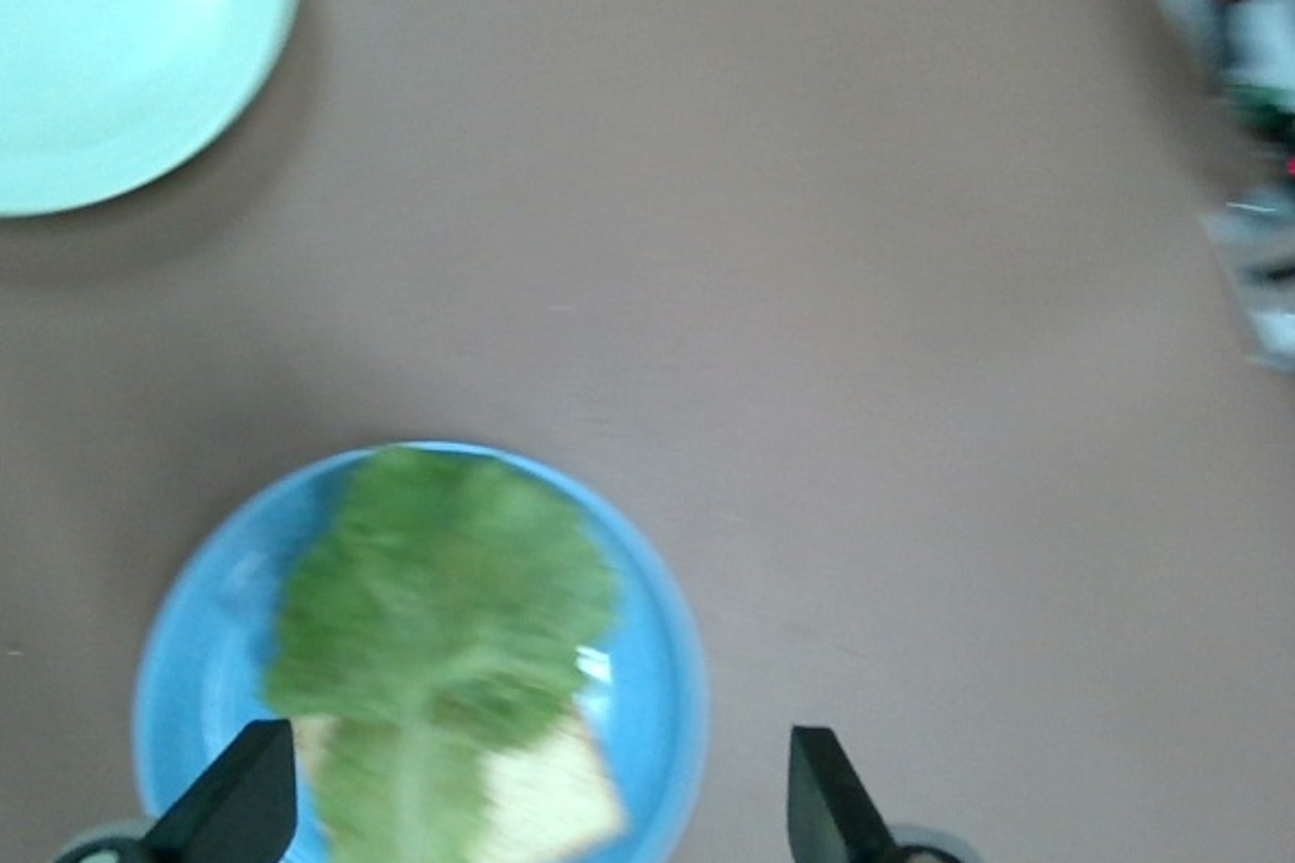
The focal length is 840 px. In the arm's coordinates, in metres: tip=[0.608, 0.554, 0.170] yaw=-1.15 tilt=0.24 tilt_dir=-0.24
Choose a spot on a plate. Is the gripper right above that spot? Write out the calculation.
Plate: pixel (205, 659)
Where the gripper would land: (513, 638)
Offset right in the image ≈ -0.109 m
Offset up in the image ≈ -0.006 m
Image right, in the arm's axes = (cos(yaw), sin(yaw)) = (cos(-1.15), sin(-1.15)) = (0.408, -0.913)
Image up, in the arm's axes = (-sin(yaw), cos(yaw)) = (0.913, 0.408)
Move = offset right * image right + offset up * image up = -0.109 * (0.408, -0.913) + (-0.006) * (0.913, 0.408) = (-0.050, 0.097) m
Goal = tip + move = (0.608, 0.554) + (-0.050, 0.097) = (0.558, 0.651) m
Distance to move = sqrt((-0.050)^2 + 0.097^2) = 0.109 m
Lined up (within 0.02 m)? 0.109 >= 0.02, so no
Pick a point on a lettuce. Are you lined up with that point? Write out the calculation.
Lettuce: pixel (442, 605)
Where the gripper would land: (513, 638)
Offset right in the image ≈ -0.025 m
Offset up in the image ≈ 0.012 m
Image right, in the arm's axes = (cos(yaw), sin(yaw)) = (cos(-1.15), sin(-1.15)) = (0.408, -0.913)
Image up, in the arm's axes = (-sin(yaw), cos(yaw)) = (0.913, 0.408)
Move = offset right * image right + offset up * image up = -0.025 * (0.408, -0.913) + 0.012 * (0.913, 0.408) = (0.001, 0.028) m
Goal = tip + move = (0.608, 0.554) + (0.001, 0.028) = (0.609, 0.582) m
Distance to move = sqrt(0.001^2 + 0.028^2) = 0.028 m
Lined up (within 0.02 m)? 0.028 >= 0.02, so no
